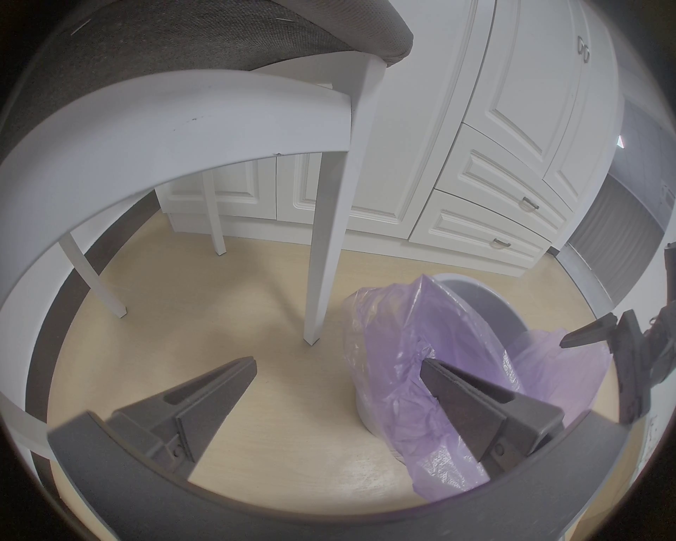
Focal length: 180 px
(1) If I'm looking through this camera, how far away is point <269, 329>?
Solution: 14.3 in
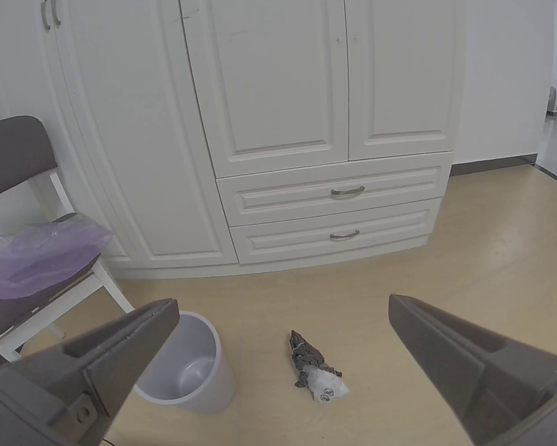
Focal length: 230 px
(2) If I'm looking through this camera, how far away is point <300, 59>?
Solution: 18.4 in
